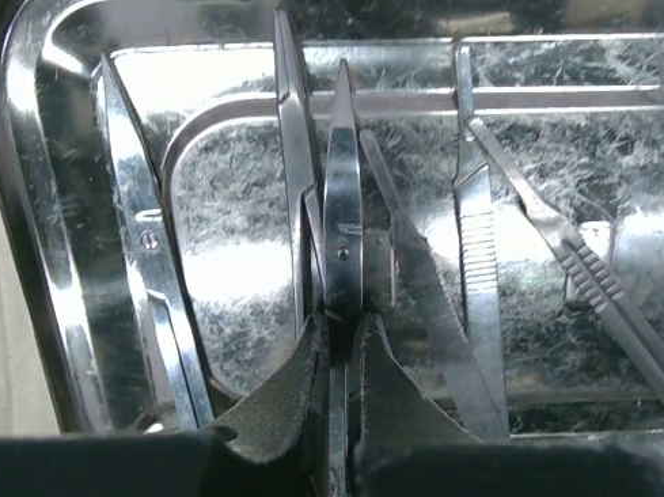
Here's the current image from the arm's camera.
Between the spot at (116, 480) and the spot at (227, 427), the more distant from the lens is the spot at (227, 427).
Ranking the spot at (247, 346) and the spot at (228, 0) by depth, the farther comes out as the spot at (247, 346).
Along the camera's viewing axis, the spot at (49, 209) is 15 cm out.
The spot at (450, 306) has a depth from the camera of 15 cm.
The spot at (315, 266) is at a depth of 14 cm.
